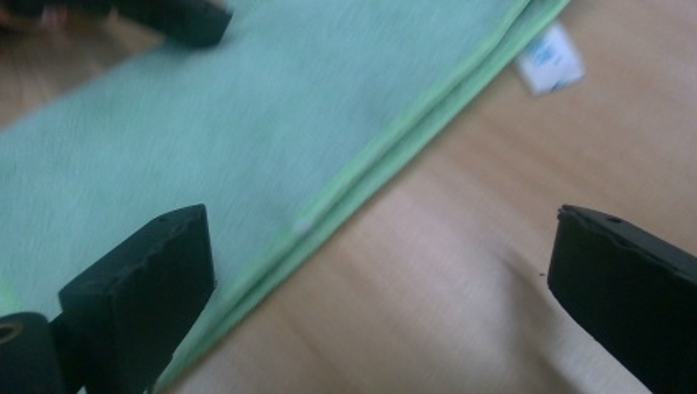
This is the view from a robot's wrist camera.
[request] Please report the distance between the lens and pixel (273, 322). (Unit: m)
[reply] 0.111
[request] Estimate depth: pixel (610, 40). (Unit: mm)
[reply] 142
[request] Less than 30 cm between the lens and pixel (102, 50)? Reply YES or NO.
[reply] YES
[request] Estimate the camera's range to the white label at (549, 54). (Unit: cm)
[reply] 14.2
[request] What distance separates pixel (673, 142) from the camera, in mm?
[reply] 121
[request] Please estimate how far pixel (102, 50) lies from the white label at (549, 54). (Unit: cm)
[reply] 20.8
